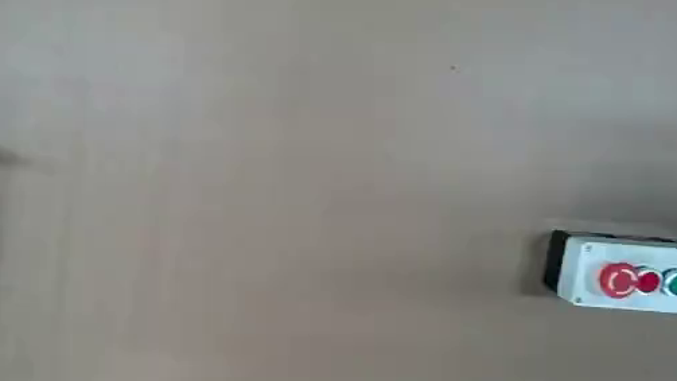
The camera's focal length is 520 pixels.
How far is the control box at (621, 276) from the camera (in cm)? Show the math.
Physical size ≈ 7.6 cm
Edge pixels: (619, 309), (624, 238)
Apparent size = sqrt((624 - 619)^2 + (309 - 238)^2) = 71 px
Distance from the camera = focal length * physical size / apparent size = 520 * 7.6 / 71 = 55.7 cm
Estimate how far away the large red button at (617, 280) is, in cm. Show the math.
Physical size ≈ 3.7 cm
Edge pixels: (599, 280), (637, 280)
Apparent size = 637 - 599 = 38 px
Distance from the camera = focal length * physical size / apparent size = 520 * 3.7 / 38 = 50.6 cm
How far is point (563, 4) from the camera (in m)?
0.562
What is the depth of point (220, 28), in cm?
57.4
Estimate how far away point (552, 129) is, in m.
0.590
